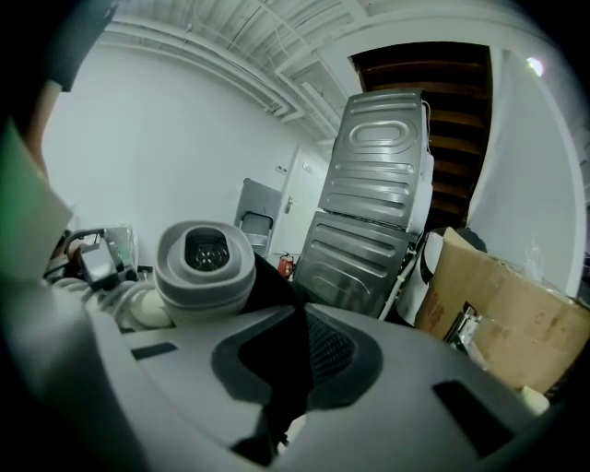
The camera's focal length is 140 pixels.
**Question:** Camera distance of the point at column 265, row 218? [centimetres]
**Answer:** 198.6 centimetres

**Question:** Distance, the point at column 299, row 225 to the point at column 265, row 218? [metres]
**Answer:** 0.994 metres

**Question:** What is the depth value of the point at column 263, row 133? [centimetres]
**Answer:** 176.4 centimetres

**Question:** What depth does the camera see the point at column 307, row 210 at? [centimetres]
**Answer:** 290.6 centimetres

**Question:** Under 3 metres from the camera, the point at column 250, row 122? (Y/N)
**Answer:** Y

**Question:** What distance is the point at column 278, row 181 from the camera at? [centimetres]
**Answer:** 220.9 centimetres

